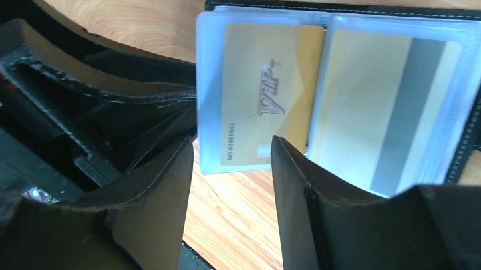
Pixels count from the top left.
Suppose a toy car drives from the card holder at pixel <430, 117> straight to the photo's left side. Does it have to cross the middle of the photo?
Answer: yes
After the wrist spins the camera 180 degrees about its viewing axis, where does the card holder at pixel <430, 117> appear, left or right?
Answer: left
